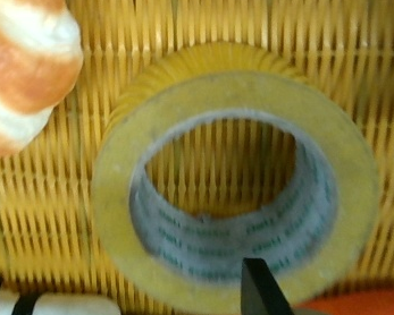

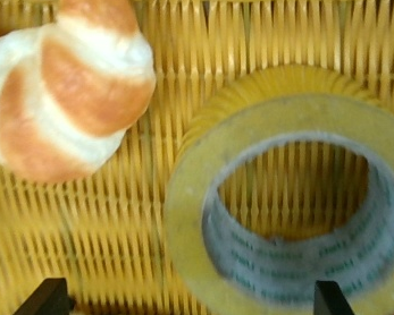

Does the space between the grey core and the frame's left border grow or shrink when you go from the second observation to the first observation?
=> Shrink
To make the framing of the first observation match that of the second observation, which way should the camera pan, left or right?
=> Left
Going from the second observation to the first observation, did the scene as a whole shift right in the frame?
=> No
